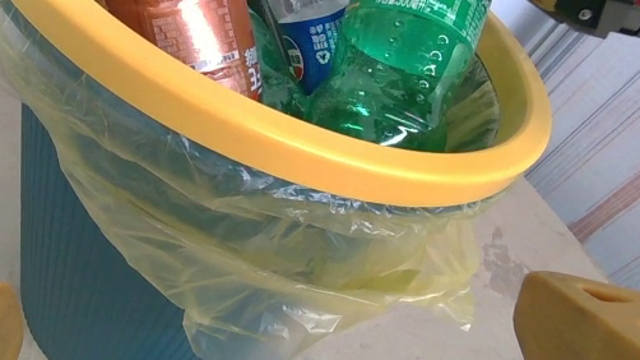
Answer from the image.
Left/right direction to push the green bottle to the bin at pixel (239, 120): left.
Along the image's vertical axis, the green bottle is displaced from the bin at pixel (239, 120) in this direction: up.
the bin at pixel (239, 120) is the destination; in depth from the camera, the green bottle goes closer
